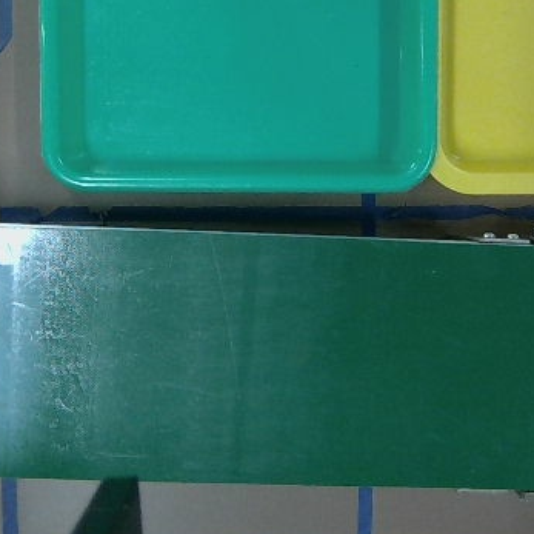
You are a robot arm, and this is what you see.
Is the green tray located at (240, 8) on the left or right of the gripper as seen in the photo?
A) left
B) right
A
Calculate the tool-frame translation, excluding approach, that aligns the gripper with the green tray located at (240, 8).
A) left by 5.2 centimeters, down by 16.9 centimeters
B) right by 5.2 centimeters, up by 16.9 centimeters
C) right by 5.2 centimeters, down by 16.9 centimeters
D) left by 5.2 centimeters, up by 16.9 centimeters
D
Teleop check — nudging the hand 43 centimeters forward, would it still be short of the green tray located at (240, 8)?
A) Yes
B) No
B
